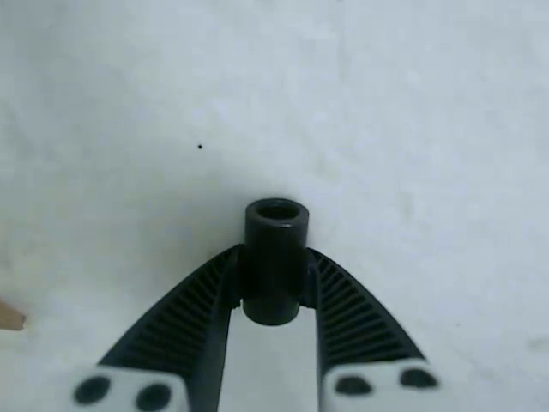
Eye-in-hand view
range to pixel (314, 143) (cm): 14.4
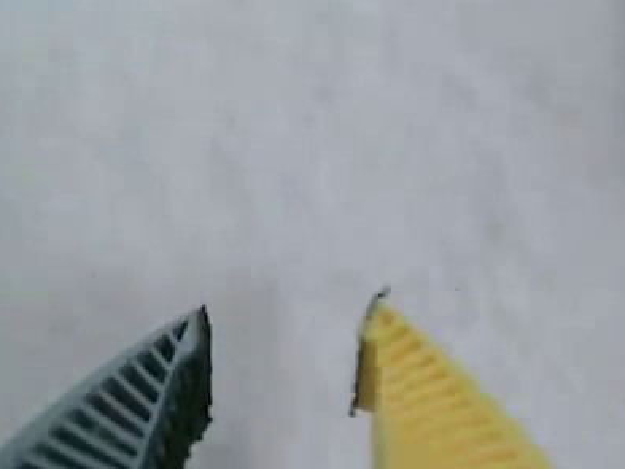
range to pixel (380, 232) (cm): 19.4
